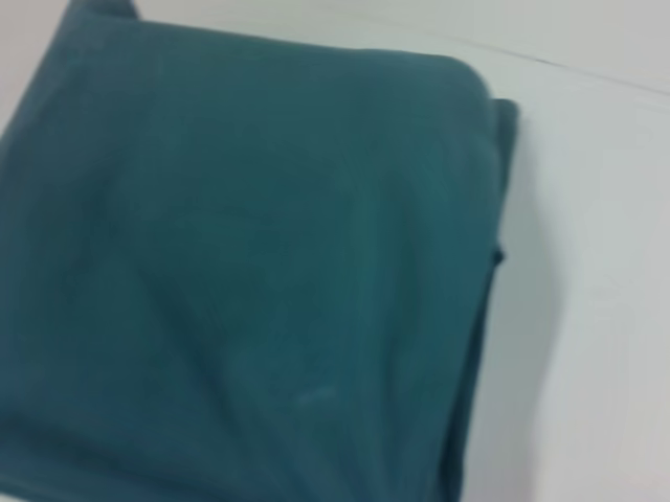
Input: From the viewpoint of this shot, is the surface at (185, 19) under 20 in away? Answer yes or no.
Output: yes
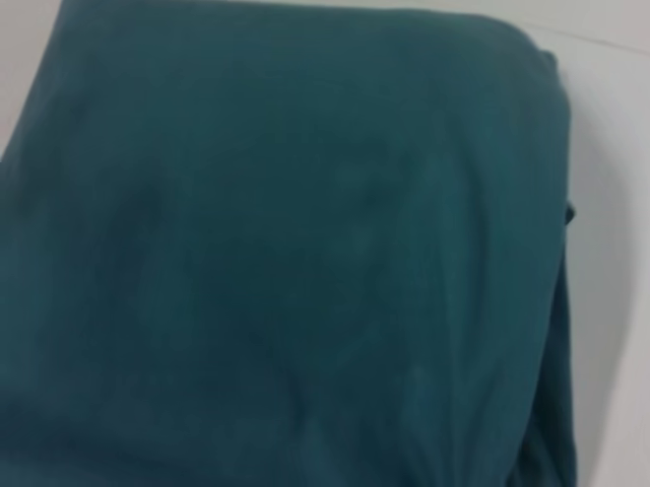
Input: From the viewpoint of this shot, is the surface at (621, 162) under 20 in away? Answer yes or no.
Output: yes
